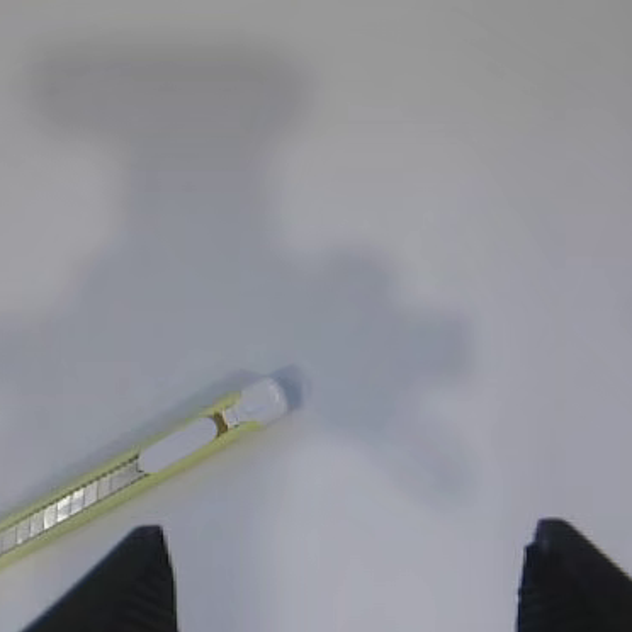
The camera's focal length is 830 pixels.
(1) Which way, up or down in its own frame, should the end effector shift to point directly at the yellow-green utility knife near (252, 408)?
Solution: down
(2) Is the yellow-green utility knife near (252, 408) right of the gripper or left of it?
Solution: left
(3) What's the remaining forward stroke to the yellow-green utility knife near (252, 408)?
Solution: 148 mm
